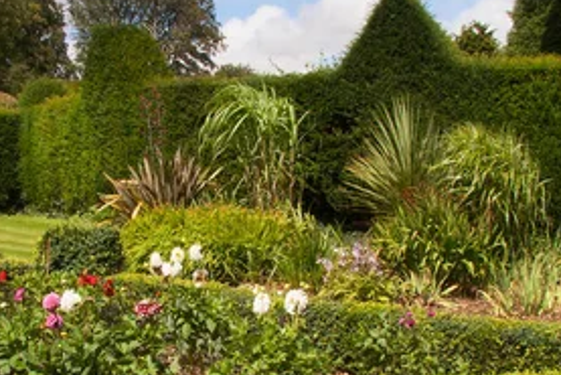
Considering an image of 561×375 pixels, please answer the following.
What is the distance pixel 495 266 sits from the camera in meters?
8.57

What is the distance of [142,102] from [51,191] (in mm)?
5661

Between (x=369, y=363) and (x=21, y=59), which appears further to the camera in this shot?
(x=21, y=59)

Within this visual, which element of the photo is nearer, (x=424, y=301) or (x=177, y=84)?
(x=424, y=301)

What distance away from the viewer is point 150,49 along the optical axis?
1576 cm

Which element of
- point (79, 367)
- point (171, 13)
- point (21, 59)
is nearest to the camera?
point (79, 367)

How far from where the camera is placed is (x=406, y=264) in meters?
8.76

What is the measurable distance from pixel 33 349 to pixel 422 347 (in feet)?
7.93

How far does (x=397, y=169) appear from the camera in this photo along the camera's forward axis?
959 cm

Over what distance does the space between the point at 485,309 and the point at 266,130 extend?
384 cm

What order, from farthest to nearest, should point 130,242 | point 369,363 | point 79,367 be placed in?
point 130,242 → point 369,363 → point 79,367

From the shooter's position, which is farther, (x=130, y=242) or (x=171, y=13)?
(x=171, y=13)

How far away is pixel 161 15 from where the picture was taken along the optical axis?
213 ft

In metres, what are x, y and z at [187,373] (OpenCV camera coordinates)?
(-0.60, 1.19, 5.73)

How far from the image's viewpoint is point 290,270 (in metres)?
8.53

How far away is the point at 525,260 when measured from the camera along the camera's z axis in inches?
331

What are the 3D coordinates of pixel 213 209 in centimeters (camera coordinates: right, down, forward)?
(-73, 24, 986)

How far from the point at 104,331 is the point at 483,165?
5.24 meters

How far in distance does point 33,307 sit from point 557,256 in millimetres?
5443

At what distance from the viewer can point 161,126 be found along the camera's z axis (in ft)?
44.2

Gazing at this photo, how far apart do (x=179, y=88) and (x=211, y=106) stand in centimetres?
100

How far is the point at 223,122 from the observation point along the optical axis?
11779mm

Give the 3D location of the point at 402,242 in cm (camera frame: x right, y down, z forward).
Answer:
(114, 52, 873)
